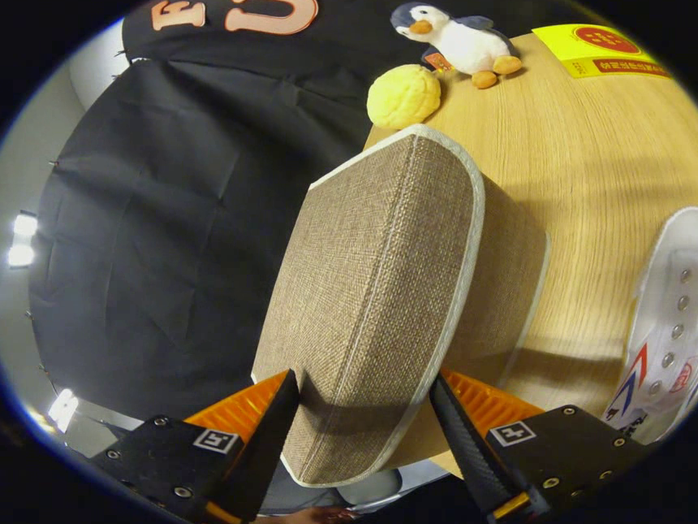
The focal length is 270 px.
I'm checking: point (464, 136) further than 9.5 in from the camera? Yes or no? yes
distance from camera to point (281, 168)? I need it in inches. Answer in a sentence. I'd say 36.1 in.
Say which is more distant from the camera: point (304, 109) or point (439, 334). Answer in a sentence. Point (304, 109) is further.
What's the camera's distance to point (416, 395)? I need it in inches. Tell me briefly. 4.4 in, roughly.
Depth reading at point (424, 378)? I need it in inches. Answer in a sentence. I'd estimate 4.4 in.
What's the distance from my viewpoint to point (428, 132)? I need it in inches. Tell me briefly. 4.2 in, roughly.
Between point (281, 168) and point (424, 378), how far is it? I need it in inches. Tell me briefly. Best guess: 38.2 in.
